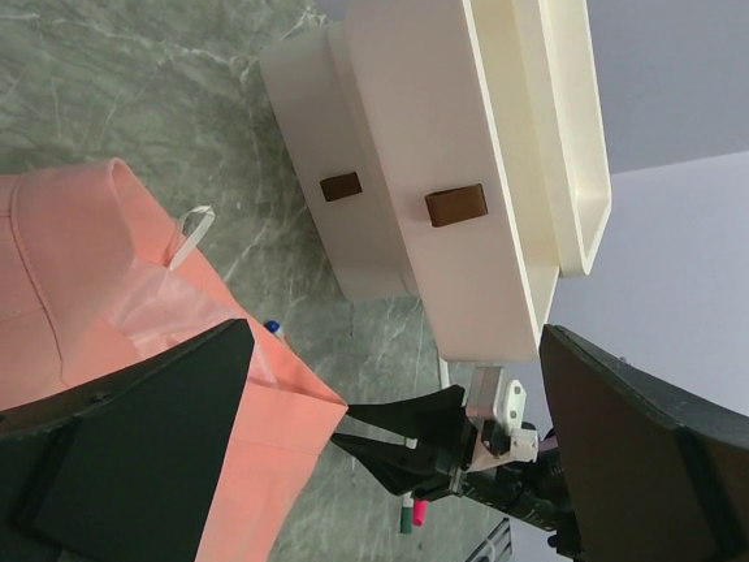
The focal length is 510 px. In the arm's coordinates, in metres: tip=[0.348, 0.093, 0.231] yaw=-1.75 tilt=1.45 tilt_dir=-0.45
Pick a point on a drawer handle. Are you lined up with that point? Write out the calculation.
Drawer handle: pixel (451, 204)
Going straight down, the gripper lands at: (45, 373)
Gap right in the picture: about 0.133 m
Gap up in the picture: about 0.120 m
Picture right, in the arm's axes = (cos(yaw), sin(yaw)) = (cos(-1.75), sin(-1.75)) = (-0.178, -0.984)
Picture up, in the arm's axes = (-sin(yaw), cos(yaw)) = (0.984, -0.178)
Move = gap right * picture right + gap up * picture up = 0.133 * (-0.178, -0.984) + 0.120 * (0.984, -0.178) = (0.094, -0.152) m
New position = tip + move = (0.348, 0.093) + (0.094, -0.152) = (0.442, -0.059) m
Length of the move = sqrt(0.094^2 + (-0.152)^2) = 0.179 m
Lined up (within 0.02 m)? 0.179 >= 0.02, so no
